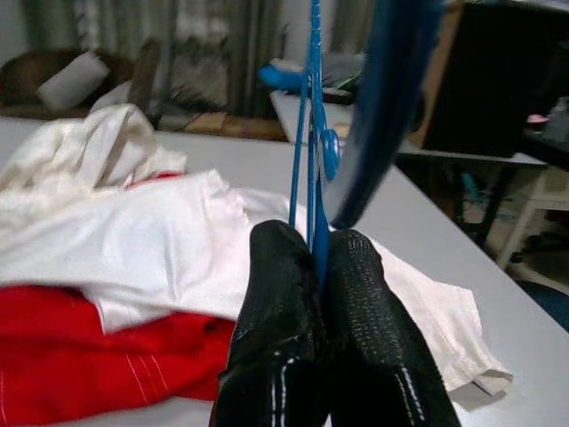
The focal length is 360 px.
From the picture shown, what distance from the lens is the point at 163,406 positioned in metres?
0.270

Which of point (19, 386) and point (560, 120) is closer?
point (19, 386)

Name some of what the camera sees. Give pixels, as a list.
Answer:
- thin blue hanger [312, 133]

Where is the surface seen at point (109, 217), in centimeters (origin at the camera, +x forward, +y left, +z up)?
(38.7, 18.6, -0.8)

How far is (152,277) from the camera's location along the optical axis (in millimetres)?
329

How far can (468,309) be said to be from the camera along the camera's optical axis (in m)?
0.387

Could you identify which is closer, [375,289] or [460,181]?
[375,289]

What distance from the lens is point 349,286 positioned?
0.227ft

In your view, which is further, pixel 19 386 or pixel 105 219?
pixel 105 219

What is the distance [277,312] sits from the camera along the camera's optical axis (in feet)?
0.202

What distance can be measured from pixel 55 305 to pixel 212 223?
0.168 meters

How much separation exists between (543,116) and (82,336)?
4.056ft

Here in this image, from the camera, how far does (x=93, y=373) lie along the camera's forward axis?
25.0cm

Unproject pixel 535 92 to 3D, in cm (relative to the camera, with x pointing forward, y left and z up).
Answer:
(91.4, -64.8, 30.2)

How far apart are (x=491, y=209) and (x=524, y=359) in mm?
871

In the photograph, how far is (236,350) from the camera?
0.062 metres

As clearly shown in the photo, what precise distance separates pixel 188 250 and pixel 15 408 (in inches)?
6.95

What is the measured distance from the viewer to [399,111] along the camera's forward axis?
0.150 ft
